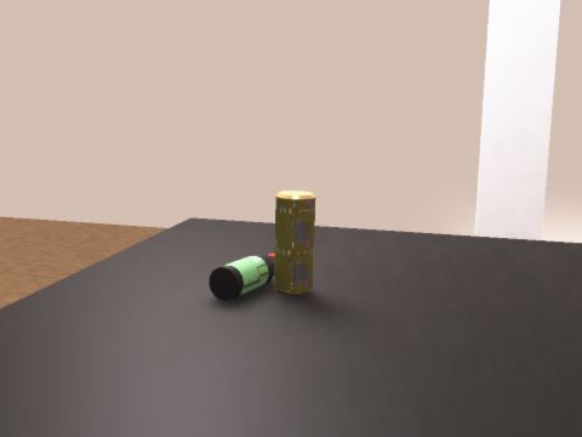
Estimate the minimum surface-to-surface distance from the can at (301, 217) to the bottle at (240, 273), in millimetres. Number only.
6

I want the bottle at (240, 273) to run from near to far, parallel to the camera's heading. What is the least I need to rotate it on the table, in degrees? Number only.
26

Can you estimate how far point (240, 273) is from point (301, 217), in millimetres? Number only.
108

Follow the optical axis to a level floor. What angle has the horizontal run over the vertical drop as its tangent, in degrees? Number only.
81

